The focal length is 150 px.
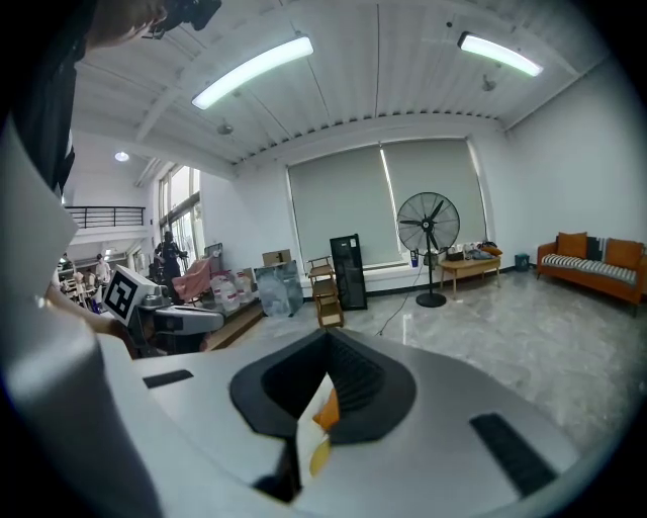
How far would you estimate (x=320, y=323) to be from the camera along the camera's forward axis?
1722 millimetres

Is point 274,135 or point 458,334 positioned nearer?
point 458,334

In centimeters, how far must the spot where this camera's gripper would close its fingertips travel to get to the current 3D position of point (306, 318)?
222.8

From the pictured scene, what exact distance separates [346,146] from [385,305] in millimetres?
2712

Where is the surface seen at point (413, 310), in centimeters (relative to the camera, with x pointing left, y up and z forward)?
(-111.7, -68.7, 176.9)

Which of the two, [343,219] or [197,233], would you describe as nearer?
[343,219]

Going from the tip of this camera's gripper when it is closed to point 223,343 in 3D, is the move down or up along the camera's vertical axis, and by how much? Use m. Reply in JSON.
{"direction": "down", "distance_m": 0.990}

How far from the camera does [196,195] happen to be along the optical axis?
11.747 feet

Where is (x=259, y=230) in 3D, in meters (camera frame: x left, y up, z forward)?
(1.345, 0.530, 2.822)

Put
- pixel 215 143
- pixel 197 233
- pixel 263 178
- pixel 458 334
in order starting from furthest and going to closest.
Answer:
pixel 197 233 > pixel 263 178 > pixel 215 143 > pixel 458 334

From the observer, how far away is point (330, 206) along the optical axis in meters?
2.632

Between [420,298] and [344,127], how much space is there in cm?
295.2

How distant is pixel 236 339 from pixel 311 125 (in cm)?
338.2

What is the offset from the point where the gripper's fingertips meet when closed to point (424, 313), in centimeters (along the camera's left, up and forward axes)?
(-118.9, -63.6, 152.7)

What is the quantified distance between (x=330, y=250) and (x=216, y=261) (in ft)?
7.819

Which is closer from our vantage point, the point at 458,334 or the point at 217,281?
the point at 458,334

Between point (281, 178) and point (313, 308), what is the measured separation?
7.912 feet

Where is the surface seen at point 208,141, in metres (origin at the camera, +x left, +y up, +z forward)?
(1.886, 1.839, 1.695)

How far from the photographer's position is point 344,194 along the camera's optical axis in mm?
2552

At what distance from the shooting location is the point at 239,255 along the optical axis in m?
2.996

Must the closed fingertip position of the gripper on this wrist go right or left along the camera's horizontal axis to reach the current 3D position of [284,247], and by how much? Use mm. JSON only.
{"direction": "left", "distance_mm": 793}

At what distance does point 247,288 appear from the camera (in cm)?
263.5

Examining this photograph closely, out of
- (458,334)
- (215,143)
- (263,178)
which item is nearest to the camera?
(458,334)

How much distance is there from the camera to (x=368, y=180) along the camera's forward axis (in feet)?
7.979

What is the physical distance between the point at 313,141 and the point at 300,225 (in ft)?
4.969

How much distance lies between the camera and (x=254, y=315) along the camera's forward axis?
86.85 inches

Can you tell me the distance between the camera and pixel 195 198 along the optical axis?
11.866ft
